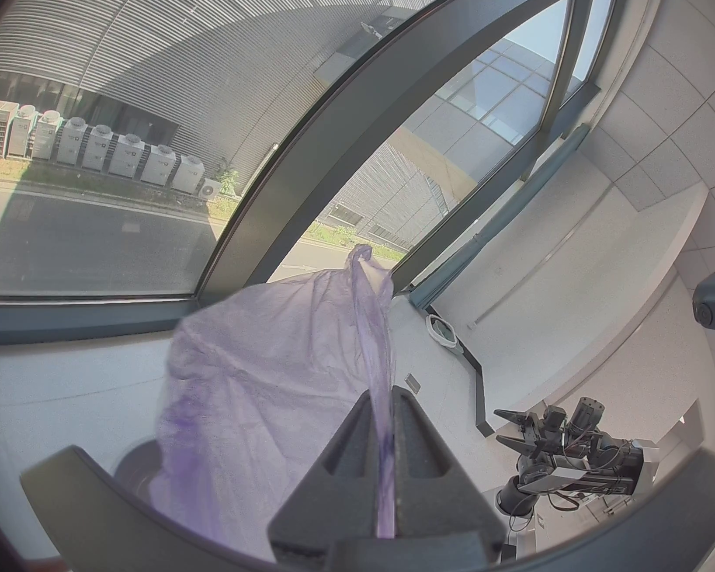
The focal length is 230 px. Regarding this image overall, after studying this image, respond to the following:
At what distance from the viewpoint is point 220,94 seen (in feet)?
0.95

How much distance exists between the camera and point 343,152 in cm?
38.7

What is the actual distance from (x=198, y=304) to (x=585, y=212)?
328.7cm

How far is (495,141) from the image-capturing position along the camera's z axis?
1187mm

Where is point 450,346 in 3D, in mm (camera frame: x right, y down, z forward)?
(952, 636, 2191)

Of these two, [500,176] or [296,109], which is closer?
[296,109]

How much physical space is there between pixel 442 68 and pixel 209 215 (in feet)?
1.97

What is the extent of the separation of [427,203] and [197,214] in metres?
1.19

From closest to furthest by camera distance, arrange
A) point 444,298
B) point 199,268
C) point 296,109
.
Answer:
1. point 296,109
2. point 199,268
3. point 444,298

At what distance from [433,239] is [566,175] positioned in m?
2.03

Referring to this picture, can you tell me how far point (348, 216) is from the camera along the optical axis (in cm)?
90.0

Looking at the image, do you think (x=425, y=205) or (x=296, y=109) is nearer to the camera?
(x=296, y=109)

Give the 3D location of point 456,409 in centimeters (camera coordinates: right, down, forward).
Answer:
(68.9, 89.9, 142.9)

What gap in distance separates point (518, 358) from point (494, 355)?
45.6cm

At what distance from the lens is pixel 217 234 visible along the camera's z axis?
21.28 inches

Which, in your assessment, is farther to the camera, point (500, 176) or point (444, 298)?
point (444, 298)

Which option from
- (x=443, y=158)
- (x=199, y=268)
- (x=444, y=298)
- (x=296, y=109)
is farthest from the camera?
(x=444, y=298)

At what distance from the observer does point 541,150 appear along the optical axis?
1311 mm

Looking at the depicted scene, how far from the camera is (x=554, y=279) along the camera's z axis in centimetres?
189.1

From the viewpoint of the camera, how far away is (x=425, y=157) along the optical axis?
92.3cm

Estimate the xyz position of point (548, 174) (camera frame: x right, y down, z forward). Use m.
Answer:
(1.940, -1.143, 1.691)

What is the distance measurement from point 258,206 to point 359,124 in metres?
0.28

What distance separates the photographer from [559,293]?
184.2 cm
